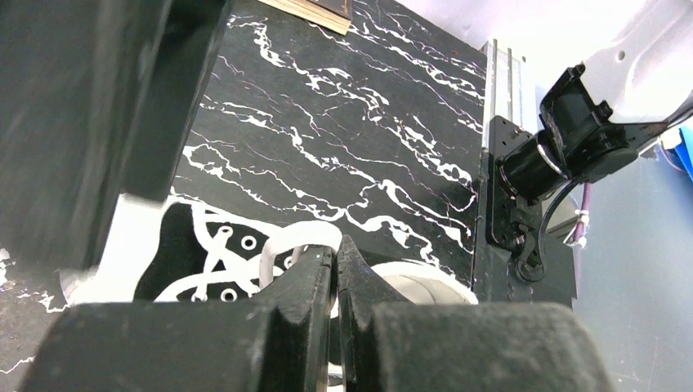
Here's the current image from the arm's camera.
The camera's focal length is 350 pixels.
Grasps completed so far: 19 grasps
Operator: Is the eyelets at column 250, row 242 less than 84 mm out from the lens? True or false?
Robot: false
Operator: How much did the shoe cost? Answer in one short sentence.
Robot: The photo can't tell me what the shoe cost.
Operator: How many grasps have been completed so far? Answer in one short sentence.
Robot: So far, 19 grasps have been completed.
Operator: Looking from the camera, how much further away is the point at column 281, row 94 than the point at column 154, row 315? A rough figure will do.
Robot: 314 mm farther.
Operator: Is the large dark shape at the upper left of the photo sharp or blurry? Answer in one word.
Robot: Blurry
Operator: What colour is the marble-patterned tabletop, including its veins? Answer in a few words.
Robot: Black with white veins
